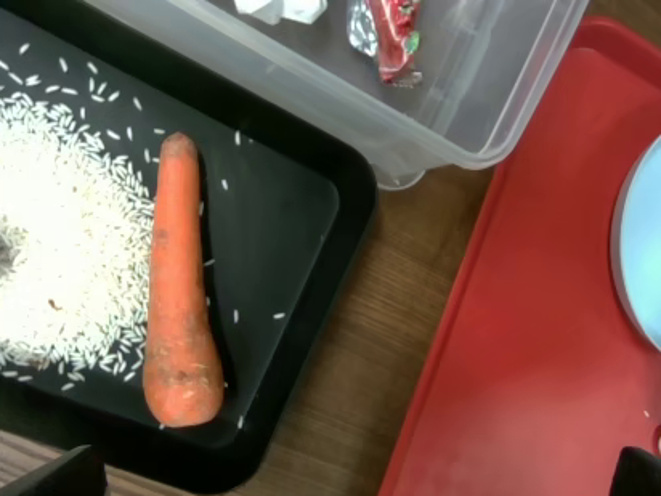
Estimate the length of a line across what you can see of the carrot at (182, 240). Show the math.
Physical span ≈ 14.5 cm
Opposite edges: (182, 135), (182, 426)
Span in the image = 426 - 135 = 291 px
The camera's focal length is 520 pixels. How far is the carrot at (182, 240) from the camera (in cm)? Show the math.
Depth = focal length * physical span / span in the image = 520 * 14.5 / 291 = 25.9 cm
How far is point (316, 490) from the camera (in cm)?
30.8
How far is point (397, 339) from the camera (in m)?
0.317
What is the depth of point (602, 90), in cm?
34.6
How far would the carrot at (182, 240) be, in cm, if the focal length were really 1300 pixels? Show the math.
Depth = focal length * physical span / span in the image = 1300 * 14.5 / 291 = 64.8 cm
